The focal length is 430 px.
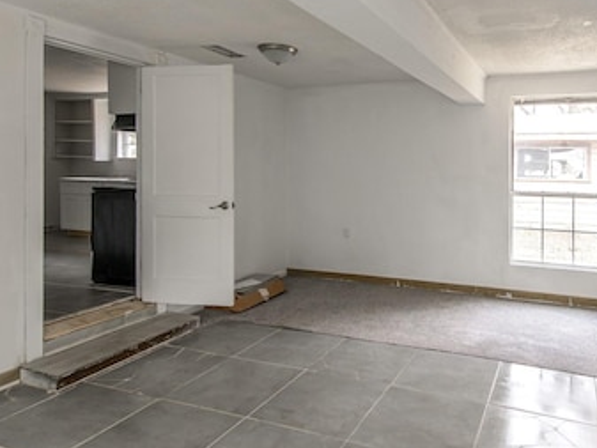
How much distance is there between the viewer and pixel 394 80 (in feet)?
15.7

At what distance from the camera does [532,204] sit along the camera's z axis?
4.21 meters

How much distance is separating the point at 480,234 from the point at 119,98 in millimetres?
4025

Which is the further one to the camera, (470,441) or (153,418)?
(153,418)

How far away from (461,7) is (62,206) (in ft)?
25.0

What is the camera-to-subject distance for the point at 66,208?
8245mm

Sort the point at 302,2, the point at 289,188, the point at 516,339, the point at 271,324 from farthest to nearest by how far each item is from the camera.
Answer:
the point at 289,188 > the point at 271,324 > the point at 516,339 > the point at 302,2

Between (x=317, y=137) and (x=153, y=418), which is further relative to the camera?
(x=317, y=137)

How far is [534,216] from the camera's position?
13.8ft

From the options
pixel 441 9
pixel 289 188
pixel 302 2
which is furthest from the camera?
pixel 289 188

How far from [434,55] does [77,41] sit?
2611mm

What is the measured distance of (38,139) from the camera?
3327 millimetres

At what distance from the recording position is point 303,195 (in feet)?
18.8

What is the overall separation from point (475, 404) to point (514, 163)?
2.85 meters

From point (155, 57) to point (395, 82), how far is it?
251cm

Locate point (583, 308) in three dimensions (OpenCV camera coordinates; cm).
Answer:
(289, 87, 382)

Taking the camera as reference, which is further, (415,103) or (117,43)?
(415,103)

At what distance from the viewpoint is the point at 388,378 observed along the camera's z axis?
285 centimetres

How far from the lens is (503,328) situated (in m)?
3.50

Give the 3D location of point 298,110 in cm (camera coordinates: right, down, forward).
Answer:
(7, -150, 561)

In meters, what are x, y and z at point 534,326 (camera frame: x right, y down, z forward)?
(2.11, 0.92, 3.48)

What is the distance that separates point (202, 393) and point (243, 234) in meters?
2.47

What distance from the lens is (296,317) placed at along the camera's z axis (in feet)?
13.7
